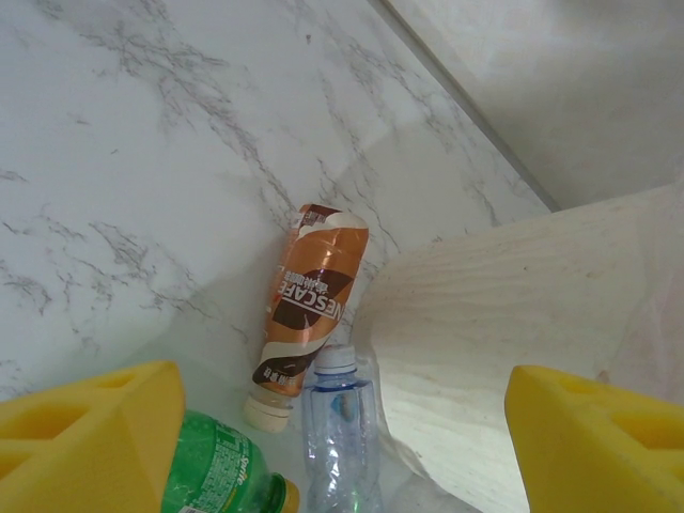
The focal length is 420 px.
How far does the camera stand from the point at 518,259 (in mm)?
256

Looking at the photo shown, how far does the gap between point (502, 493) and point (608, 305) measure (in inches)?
5.08

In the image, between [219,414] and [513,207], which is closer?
[219,414]

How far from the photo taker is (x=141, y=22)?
294 mm

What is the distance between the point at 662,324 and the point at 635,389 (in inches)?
1.13

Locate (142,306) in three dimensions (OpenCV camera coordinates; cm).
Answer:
(-13.1, 3.4, 27.6)

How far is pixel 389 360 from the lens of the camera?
0.315 m

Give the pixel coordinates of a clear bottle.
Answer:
(342, 428)

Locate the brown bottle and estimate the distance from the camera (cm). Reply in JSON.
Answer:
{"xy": [310, 299], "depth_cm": 28.9}

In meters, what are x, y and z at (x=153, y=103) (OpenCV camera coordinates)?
(-0.132, -0.107, 0.293)

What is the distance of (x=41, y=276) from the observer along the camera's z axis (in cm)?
24.6

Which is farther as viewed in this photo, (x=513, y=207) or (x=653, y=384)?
(x=513, y=207)

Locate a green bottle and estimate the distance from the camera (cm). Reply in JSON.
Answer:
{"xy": [219, 465], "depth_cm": 23.7}

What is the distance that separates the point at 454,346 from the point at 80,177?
0.851ft

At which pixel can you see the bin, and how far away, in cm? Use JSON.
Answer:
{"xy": [513, 310], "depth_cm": 23.4}

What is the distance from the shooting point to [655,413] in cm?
7.0

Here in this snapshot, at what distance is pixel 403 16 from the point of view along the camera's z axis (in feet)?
1.490

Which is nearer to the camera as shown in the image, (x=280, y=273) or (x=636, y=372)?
(x=636, y=372)

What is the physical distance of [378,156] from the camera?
409 millimetres

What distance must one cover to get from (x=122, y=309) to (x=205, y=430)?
0.313ft

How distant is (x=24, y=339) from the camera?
239 mm
